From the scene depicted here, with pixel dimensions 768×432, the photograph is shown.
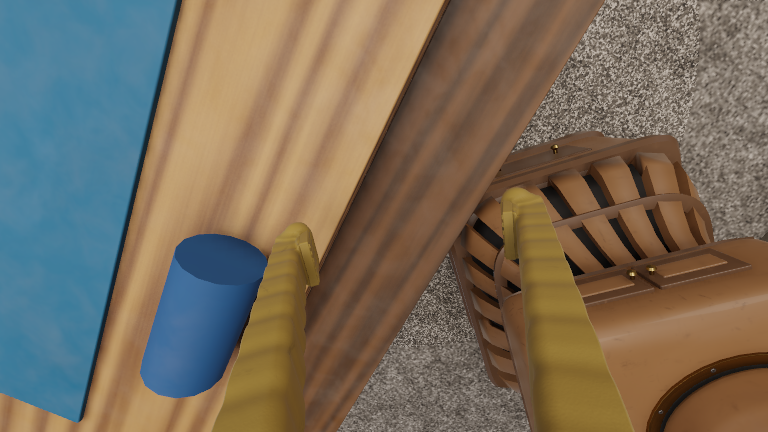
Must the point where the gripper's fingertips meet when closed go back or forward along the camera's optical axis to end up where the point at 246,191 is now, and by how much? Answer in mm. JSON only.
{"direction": "forward", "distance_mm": 71}

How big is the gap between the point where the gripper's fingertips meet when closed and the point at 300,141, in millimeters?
137

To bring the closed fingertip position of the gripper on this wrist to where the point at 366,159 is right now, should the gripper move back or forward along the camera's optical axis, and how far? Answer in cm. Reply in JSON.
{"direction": "forward", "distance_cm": 5.4}

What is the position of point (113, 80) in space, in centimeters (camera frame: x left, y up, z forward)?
(24.5, 12.2, 27.2)

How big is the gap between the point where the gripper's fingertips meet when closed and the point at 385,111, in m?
0.11

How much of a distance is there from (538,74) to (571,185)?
1.067ft

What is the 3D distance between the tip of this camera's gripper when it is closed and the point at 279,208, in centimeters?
14.5

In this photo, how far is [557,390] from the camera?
69 millimetres

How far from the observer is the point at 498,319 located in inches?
25.59

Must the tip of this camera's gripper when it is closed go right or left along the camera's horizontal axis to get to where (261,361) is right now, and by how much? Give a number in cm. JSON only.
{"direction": "left", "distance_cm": 5.6}

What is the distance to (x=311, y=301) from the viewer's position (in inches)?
17.88

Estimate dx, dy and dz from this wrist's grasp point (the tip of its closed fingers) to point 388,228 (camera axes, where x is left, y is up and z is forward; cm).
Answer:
(1.0, -0.6, 17.9)

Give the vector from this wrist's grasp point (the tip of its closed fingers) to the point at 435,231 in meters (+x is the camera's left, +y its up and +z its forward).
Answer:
(-0.054, -0.010, 0.177)

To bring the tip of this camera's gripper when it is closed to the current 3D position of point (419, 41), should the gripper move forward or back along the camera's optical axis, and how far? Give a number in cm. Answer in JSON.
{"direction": "forward", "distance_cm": 2.2}

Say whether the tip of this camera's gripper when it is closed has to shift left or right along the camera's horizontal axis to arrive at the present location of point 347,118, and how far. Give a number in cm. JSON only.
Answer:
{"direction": "left", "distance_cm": 5.0}

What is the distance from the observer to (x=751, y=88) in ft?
2.88

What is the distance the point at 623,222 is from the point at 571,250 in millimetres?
107

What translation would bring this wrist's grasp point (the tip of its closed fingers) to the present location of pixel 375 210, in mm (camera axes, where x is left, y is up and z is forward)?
(28, 18, 173)

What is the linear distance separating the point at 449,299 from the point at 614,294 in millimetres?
786

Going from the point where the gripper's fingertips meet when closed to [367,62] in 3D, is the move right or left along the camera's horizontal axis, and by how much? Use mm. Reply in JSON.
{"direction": "left", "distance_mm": 31}
